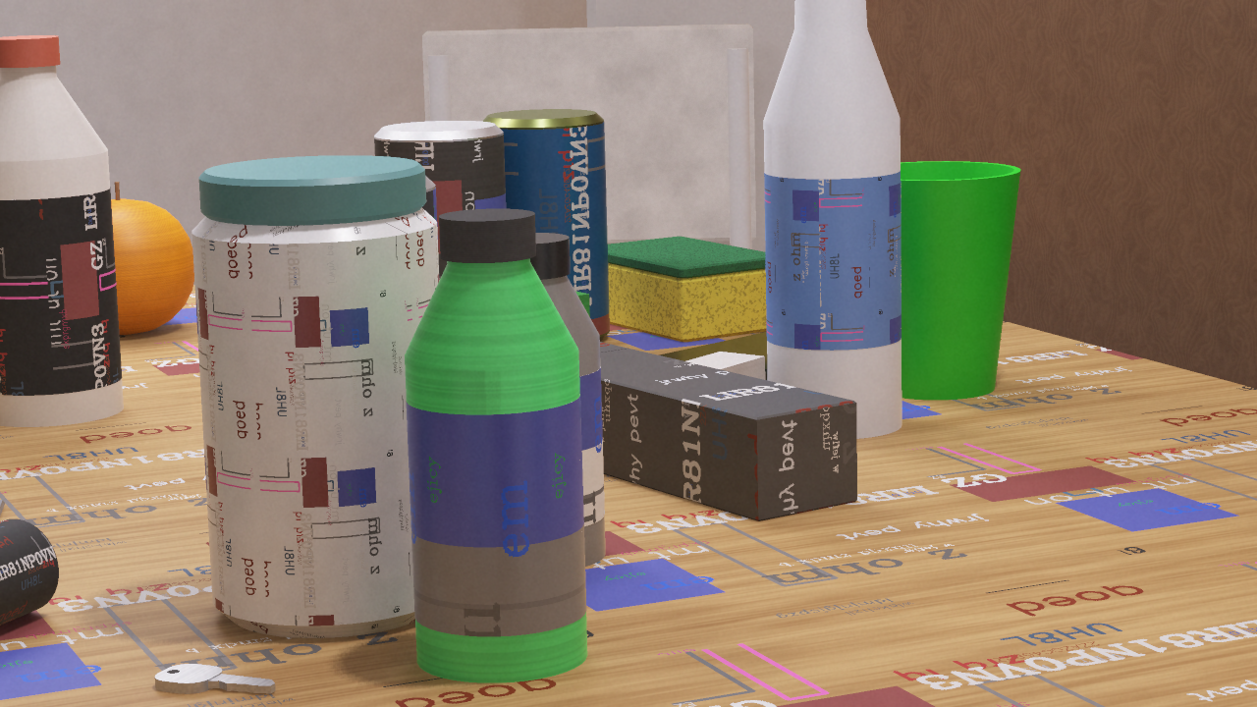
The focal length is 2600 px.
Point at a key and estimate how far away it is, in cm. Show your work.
Position in the image: (207, 680)
Opposite edges: (155, 679), (266, 679)
Size in the image = 266 - 155 = 111 px
True size ≈ 3.5 cm
Depth = focal length × true size / size in the image = 2600 × 3.5 / 111 = 82.0 cm
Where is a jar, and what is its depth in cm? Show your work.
Position in the image: (310, 387)
Opposite edges: (310, 157), (337, 636)
Size in the image = √((337 - 310)² + (636 - 157)²) = 480 px
True size ≈ 16.1 cm
Depth = focal length × true size / size in the image = 2600 × 16.1 / 480 = 87.2 cm
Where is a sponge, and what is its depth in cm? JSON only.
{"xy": [686, 288], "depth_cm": 137.9}
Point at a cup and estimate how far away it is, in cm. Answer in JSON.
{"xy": [954, 275], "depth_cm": 120.2}
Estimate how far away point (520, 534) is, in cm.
80.1
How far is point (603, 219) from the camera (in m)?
1.382
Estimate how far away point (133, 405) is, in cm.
125.6
